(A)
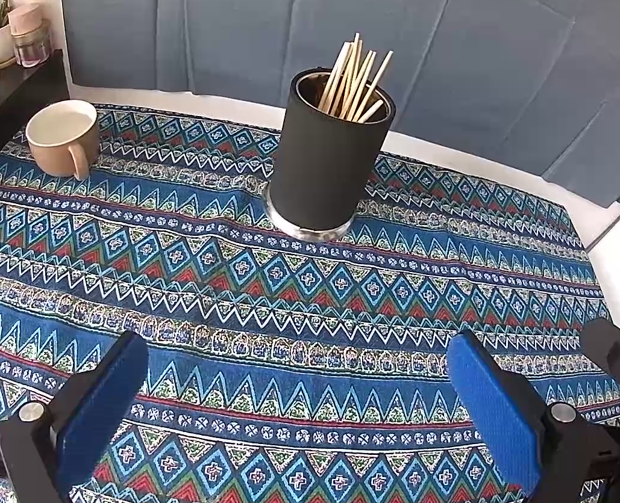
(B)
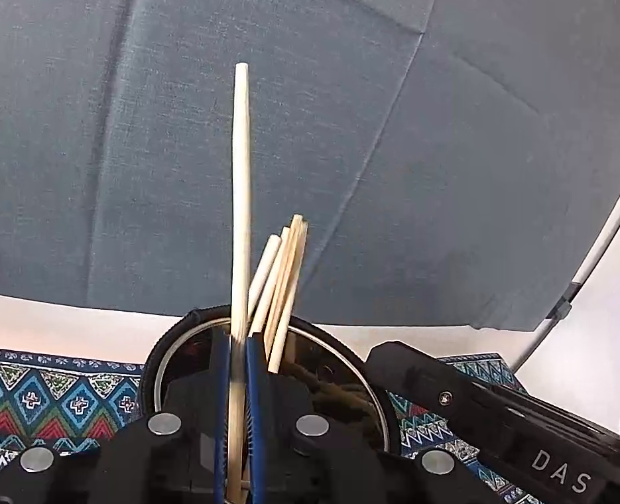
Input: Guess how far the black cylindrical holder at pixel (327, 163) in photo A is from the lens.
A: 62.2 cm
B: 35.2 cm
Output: B
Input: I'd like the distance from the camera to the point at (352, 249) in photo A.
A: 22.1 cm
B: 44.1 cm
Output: B
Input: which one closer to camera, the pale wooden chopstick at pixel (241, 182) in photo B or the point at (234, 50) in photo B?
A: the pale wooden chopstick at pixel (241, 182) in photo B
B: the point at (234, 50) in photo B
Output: A
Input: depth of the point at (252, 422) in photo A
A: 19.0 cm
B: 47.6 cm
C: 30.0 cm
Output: C
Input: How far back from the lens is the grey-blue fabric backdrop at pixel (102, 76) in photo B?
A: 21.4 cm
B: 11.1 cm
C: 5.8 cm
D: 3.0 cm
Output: A
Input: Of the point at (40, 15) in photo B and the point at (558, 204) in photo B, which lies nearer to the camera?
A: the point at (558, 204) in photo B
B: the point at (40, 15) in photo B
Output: B
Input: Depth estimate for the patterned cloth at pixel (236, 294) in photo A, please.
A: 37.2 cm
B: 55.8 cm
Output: A
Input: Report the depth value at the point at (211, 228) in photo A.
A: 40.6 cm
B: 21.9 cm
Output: A
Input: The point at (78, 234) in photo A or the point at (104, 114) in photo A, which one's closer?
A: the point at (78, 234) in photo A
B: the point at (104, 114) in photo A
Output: A
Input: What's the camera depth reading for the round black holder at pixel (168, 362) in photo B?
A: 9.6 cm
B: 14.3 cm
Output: B
